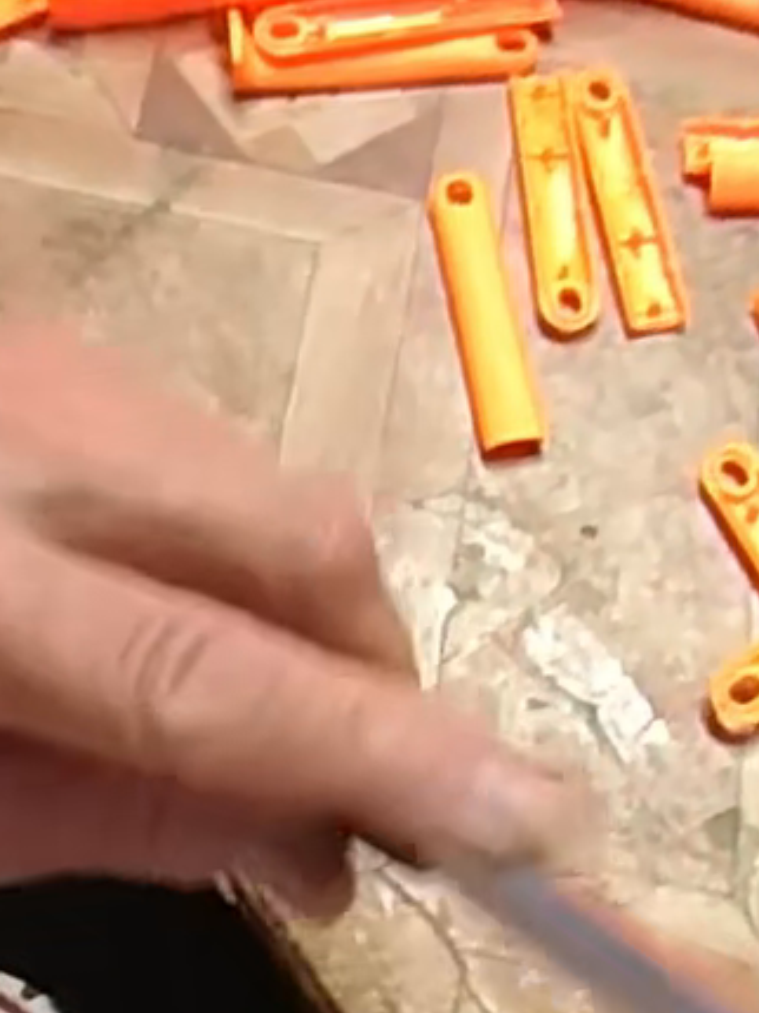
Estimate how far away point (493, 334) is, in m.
0.346
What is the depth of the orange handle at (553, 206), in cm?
36.1
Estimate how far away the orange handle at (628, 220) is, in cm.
36.1
